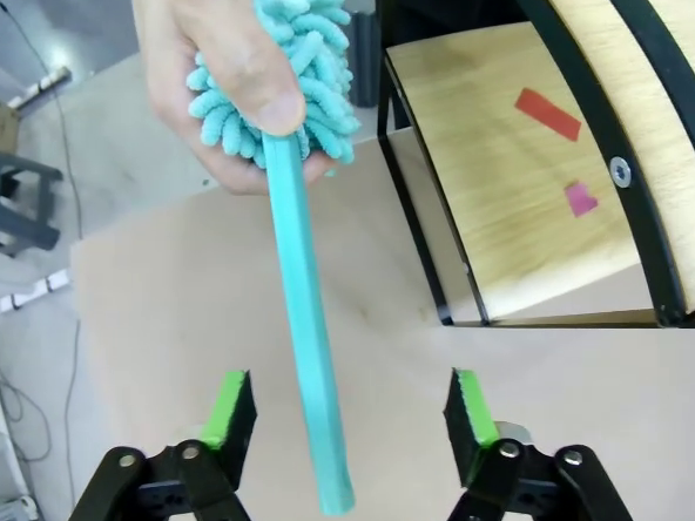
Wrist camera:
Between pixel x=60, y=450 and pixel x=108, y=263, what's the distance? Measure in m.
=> 1.36 metres
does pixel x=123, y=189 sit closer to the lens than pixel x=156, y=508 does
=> no
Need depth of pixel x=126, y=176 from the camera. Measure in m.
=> 1.43 metres
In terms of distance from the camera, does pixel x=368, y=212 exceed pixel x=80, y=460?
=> no
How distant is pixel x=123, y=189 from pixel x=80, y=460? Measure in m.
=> 1.04 metres
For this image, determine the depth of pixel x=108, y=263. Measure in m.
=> 0.43 metres
